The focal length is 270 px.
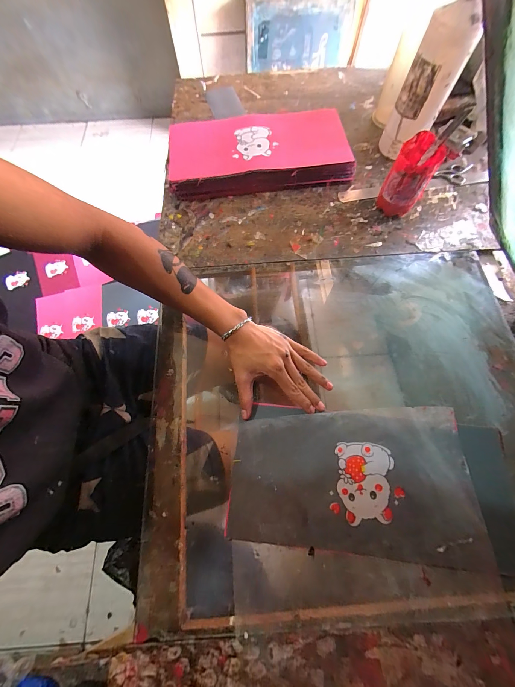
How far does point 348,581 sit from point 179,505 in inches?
8.78

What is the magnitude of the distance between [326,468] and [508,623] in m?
0.245

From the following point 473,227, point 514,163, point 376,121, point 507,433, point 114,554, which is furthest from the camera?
point 114,554

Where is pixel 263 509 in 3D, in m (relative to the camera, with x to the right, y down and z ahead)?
(0.007, 0.209, 0.349)

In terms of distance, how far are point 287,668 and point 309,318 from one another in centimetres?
102.8

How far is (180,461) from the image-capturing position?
37.3cm

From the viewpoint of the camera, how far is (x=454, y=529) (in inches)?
13.36

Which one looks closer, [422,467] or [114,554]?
[422,467]

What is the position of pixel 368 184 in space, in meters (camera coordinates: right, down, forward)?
(0.225, -0.326, 0.526)

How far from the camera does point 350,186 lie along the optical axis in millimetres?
530

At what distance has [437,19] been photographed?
35.3 cm

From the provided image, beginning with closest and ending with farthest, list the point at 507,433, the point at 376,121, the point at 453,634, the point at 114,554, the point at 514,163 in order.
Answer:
the point at 514,163 < the point at 453,634 < the point at 507,433 < the point at 376,121 < the point at 114,554

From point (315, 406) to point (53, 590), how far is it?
105.4cm

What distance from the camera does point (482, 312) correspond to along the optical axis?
0.441 meters

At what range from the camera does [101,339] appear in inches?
18.51

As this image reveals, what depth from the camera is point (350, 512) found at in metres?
0.345

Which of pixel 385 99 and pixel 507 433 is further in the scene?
pixel 385 99

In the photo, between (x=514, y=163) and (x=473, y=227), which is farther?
(x=473, y=227)

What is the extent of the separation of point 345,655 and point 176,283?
1.550ft

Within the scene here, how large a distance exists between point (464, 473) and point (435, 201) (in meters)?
0.484

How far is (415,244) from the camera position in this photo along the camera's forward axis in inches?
19.11

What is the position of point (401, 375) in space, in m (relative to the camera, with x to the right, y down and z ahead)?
(0.228, 0.048, 0.426)

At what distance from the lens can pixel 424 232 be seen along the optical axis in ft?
1.614
